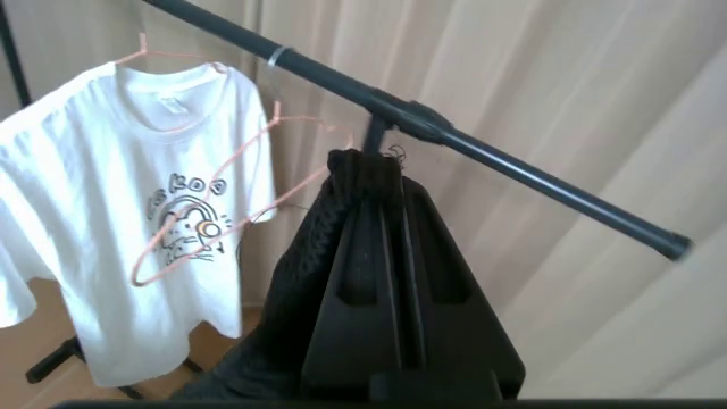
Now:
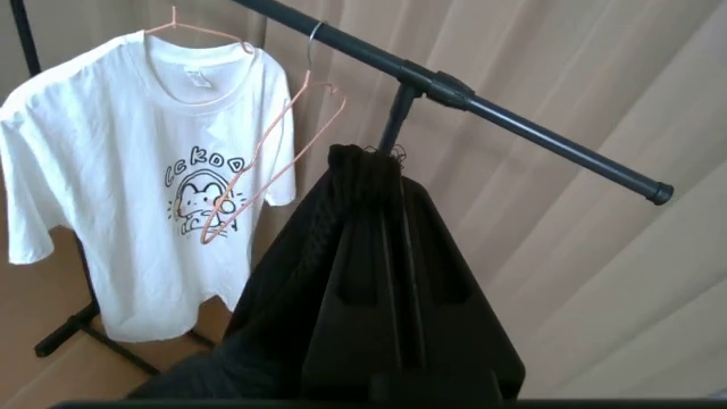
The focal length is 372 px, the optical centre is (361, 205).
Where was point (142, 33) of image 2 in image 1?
[113, 64]
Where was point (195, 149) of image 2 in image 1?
[174, 176]
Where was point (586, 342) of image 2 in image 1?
[608, 394]
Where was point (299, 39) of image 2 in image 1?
hidden
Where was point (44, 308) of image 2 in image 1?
[43, 332]
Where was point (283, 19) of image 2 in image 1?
[245, 46]
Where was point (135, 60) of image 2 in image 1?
[108, 94]
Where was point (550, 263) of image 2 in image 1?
[563, 304]
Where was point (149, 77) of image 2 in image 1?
[121, 106]
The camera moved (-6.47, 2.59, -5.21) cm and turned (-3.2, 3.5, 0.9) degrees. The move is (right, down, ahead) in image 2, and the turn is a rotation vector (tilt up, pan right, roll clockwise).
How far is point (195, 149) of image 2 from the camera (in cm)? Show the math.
Same point in image 1: (174, 176)
Lens distortion: small
Without the rotation = (174, 176) rotated by (3.2, -3.5, -0.9) degrees = (143, 157)
Disparity in x = 143 − 195 = -52 px
Pixels from centre = 143 − 361 = -218 px
Depth = (focal length × move right − pixels from centre × move ahead) ÷ disparity = (372 × (-6.47) − (-218) × (-5.21)) ÷ (-52) = (-2406.84 − 1135.78) ÷ (-52) = -3542.62 ÷ (-52) = 68.1 cm
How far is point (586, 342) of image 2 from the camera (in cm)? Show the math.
Same point in image 1: (608, 394)
Lens distortion: small
Without the rotation = (608, 394) rotated by (3.2, -3.5, -0.9) degrees = (573, 359)
Disparity in y = 359 − 342 = 17 px
Pixels from centre = 359 − 205 = 154 px
Depth = (focal length × move down − pixels from centre × move ahead) ÷ disparity = (372 × 2.59 − 154 × (-5.21)) ÷ 17 = (963.48 − (-802.34)) ÷ 17 = 1765.82 ÷ 17 = 103.9 cm
